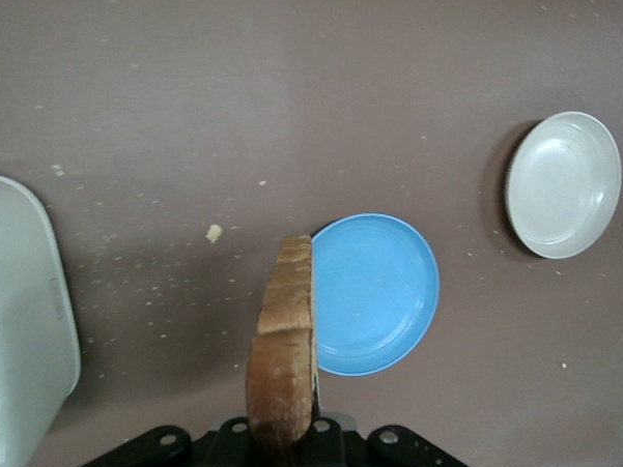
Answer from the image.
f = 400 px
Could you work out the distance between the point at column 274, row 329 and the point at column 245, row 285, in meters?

I'd say 0.330 m.

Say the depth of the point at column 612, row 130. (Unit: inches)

Depth: 22.6 in.

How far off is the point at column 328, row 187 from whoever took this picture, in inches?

Maybe 18.2 in.

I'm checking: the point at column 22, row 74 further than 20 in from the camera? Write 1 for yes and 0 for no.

0

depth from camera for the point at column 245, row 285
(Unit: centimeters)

Approximately 44.9 cm.

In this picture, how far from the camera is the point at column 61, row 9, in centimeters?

I'd estimate 36.4 cm.

